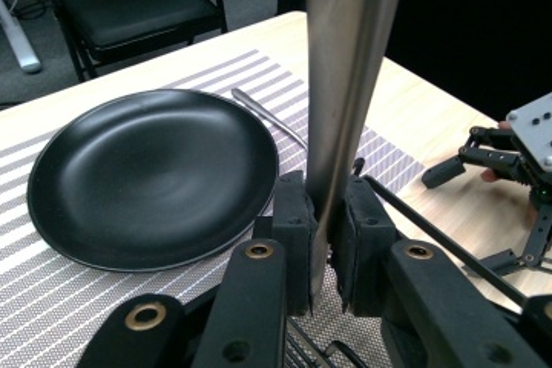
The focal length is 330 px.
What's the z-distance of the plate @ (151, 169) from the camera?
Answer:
Estimated at 31.2 cm.
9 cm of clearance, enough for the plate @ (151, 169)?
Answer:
No
